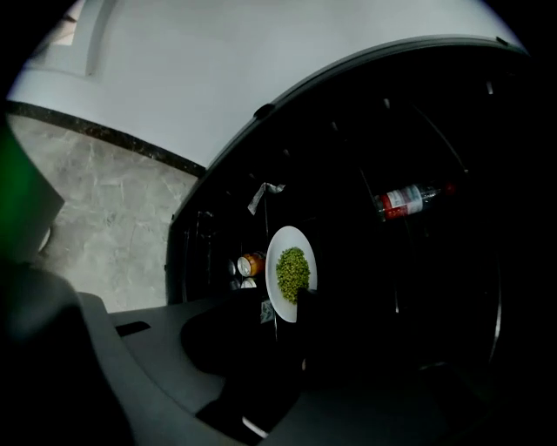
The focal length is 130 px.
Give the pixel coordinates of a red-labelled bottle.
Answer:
(407, 201)

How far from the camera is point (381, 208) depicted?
248 mm

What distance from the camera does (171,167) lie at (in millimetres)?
478

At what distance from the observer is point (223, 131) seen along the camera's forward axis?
1.292 feet

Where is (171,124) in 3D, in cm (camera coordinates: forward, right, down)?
(31.7, -37.5, -35.2)

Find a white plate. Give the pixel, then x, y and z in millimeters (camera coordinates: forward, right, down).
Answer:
(290, 237), at (220, 19, 22)

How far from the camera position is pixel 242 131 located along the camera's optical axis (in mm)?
156

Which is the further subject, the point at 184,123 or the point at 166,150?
the point at 166,150

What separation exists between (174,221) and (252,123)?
0.36 meters

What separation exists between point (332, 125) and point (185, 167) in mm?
631

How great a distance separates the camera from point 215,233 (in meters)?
0.43

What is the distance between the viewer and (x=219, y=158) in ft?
0.59

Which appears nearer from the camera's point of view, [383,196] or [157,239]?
[383,196]

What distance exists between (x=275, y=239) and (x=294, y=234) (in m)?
0.06

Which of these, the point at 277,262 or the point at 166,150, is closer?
the point at 277,262

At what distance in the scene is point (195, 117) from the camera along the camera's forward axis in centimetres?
32.2

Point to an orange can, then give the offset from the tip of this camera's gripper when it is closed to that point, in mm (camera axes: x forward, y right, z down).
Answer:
(251, 265), offset (219, -63, 51)

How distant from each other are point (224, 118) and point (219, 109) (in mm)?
37

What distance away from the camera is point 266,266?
0.16m

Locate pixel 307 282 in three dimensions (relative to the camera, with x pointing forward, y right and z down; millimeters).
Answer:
(226, 52, 106)
